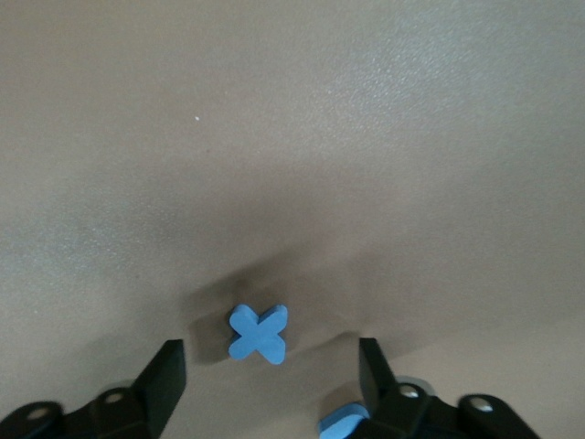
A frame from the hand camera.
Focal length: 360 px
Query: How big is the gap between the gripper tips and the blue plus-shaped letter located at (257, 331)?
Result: About 17 millimeters
